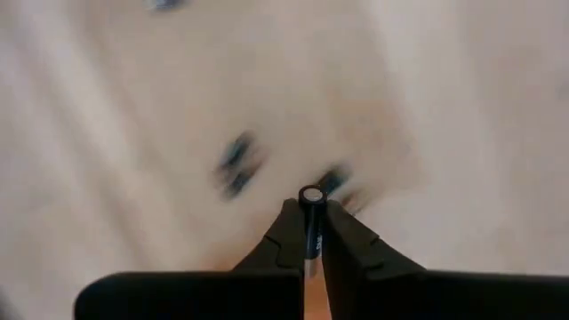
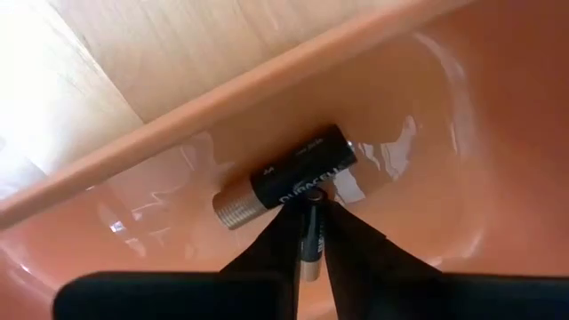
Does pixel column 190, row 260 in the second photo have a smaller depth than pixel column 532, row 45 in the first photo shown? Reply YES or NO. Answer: YES
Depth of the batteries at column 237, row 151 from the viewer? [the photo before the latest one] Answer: approximately 21.3 cm
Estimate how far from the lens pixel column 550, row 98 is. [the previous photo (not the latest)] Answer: approximately 18.1 cm
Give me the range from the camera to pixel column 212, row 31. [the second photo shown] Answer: approximately 8.1 cm
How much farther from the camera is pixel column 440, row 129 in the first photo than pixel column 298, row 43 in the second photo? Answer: 11.1 cm
